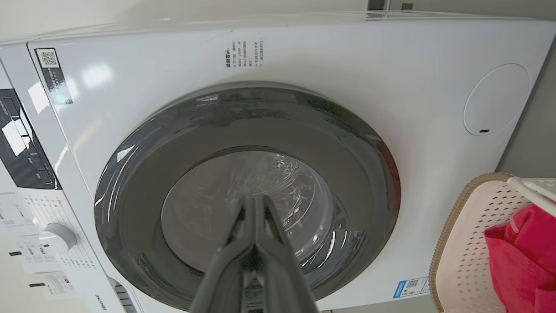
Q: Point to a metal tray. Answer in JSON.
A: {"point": null}
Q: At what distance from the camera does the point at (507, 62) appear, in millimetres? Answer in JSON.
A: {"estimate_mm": 438}
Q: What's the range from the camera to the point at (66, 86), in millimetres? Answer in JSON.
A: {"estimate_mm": 342}
